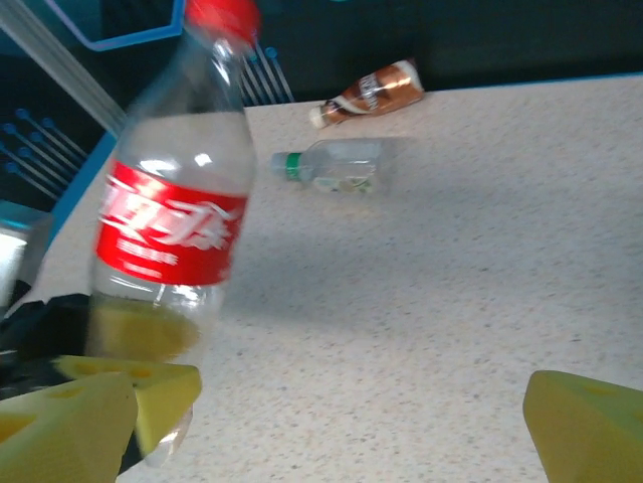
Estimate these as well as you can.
(1) If the gripper traveled in a straight line from the camera to each object, which trip would be longer, the red-and-tan labelled bottle @ (385, 91) or the red label @ (168, 233)?
Solution: the red-and-tan labelled bottle
(2) Someone ordered these by distance from the lens, farthest first: the red-and-tan labelled bottle @ (385, 91), then the red label @ (168, 233). Is that wrong or correct?
Solution: correct
(3) If my eyes are on the red label @ (168, 233) and I'm where the camera is, should I glance right or left to spot the red-and-tan labelled bottle @ (385, 91)?
Solution: right
(4) If a cloth is pulled across the picture starting from the right edge, which gets covered first: the red label @ (168, 233) or the red-and-tan labelled bottle @ (385, 91)?
Solution: the red-and-tan labelled bottle
(5) If you crop this photo from the bottom edge upward, is the red label @ (168, 233) the last of the two to be cut away, compared with the red-and-tan labelled bottle @ (385, 91)?
Solution: no
